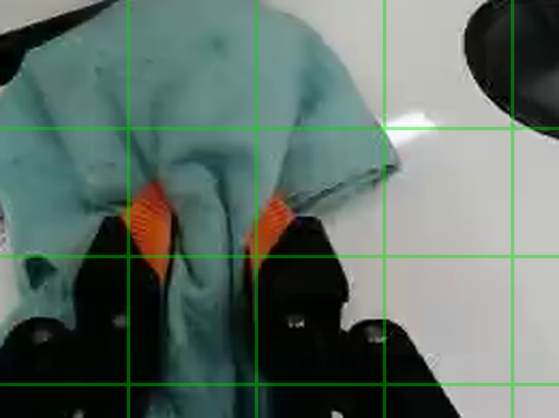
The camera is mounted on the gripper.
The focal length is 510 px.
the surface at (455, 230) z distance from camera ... 0.226 m
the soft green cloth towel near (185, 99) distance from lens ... 0.137 m
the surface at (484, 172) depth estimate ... 0.237 m
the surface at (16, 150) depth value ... 0.171 m
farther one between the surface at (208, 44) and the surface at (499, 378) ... the surface at (499, 378)
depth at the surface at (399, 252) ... 0.220 m
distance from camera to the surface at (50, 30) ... 0.233 m
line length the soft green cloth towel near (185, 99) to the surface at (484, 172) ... 0.152 m
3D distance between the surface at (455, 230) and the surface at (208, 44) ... 0.135 m
